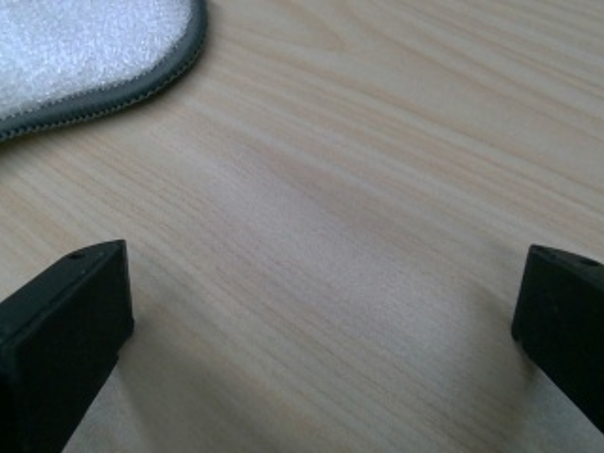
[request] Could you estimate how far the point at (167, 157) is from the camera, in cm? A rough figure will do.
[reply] That's 12 centimeters.
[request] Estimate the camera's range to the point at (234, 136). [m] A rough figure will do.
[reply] Roughly 0.12 meters.
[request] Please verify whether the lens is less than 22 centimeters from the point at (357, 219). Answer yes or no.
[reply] Yes.
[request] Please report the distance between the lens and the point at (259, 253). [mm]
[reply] Looks like 108 millimeters.
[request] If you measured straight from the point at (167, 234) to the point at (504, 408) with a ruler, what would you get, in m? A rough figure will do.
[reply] They're about 0.09 meters apart.
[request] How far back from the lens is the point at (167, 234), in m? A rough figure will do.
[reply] About 0.11 meters.
